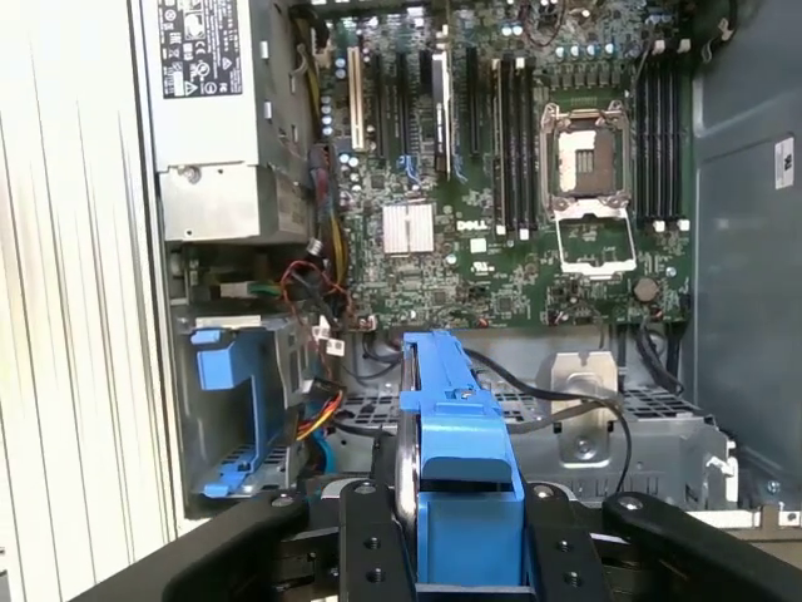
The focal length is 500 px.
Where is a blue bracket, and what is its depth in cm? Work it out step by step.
Position in the image: (471, 488)
Edges: (420, 464), (513, 454)
Apparent span = √((513 - 420)² + (464 - 454)²) = 94 px
Real span ≈ 1.9 cm
Distance from the camera = focal length · real span / apparent span = 500 · 1.9 / 94 = 10.1 cm
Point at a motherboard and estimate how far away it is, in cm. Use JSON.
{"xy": [508, 138], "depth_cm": 43.2}
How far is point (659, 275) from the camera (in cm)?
44.6
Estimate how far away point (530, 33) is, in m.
0.425
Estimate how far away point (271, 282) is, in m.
0.437
